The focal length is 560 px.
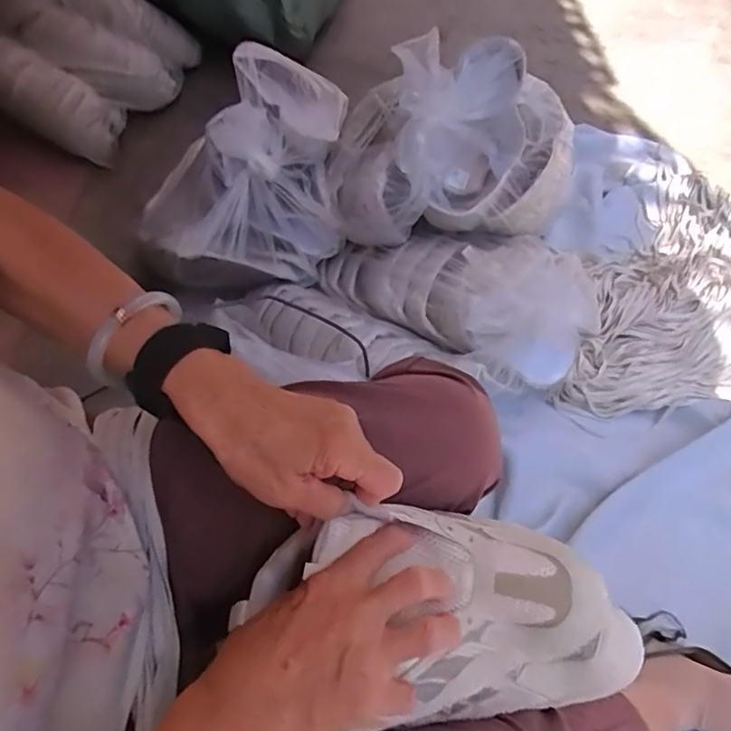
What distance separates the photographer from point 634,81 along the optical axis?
1463 mm

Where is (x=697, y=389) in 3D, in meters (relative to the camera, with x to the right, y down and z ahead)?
(0.532, 0.038, 0.903)

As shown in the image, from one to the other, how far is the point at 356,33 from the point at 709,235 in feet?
3.287

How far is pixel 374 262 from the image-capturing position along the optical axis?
0.841 m

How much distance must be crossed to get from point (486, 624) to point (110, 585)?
237 mm

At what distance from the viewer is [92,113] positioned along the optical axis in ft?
4.004

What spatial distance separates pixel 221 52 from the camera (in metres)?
1.395

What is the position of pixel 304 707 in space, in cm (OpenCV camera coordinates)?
(-3.0, 16.6, 27.4)

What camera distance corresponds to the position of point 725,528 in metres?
0.800

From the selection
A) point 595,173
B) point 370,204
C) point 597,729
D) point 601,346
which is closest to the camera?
point 597,729

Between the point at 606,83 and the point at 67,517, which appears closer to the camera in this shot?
the point at 67,517

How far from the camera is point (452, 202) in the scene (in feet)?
2.675

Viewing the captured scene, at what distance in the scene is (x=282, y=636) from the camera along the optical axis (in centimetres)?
29.3

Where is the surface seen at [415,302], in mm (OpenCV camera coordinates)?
(70, -88, 790)

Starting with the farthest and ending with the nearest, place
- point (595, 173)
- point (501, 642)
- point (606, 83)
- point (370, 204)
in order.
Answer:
point (606, 83)
point (595, 173)
point (370, 204)
point (501, 642)

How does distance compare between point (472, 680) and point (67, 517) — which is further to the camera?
point (472, 680)

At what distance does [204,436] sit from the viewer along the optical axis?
0.318 metres

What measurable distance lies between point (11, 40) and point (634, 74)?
148.1 cm

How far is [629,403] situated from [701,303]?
0.801 feet

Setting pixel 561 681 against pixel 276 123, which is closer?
pixel 561 681

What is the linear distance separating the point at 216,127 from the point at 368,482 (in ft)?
1.942

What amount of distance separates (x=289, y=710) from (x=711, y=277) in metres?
1.058

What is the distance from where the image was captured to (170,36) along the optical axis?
1.378 m
